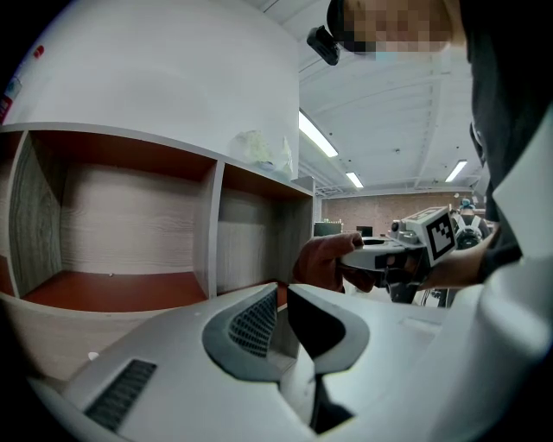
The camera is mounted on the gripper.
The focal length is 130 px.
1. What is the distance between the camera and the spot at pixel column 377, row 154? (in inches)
about 92.9 in
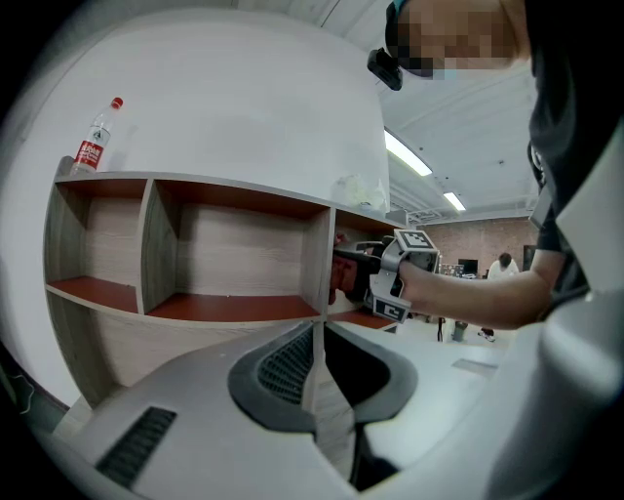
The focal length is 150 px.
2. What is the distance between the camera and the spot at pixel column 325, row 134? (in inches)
about 16.4 in
